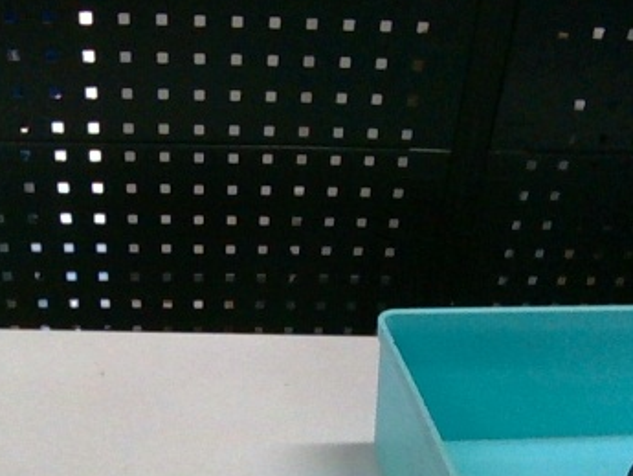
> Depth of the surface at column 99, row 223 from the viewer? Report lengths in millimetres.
811 mm.
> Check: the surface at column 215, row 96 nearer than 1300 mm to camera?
Yes.
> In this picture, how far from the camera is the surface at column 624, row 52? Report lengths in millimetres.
824 mm.
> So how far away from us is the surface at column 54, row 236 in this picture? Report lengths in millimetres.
809 mm.
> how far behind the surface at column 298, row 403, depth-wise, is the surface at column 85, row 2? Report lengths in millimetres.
205 mm.
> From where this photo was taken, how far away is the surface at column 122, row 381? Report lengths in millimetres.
524 mm.
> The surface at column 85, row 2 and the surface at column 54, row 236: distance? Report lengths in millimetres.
247 mm.
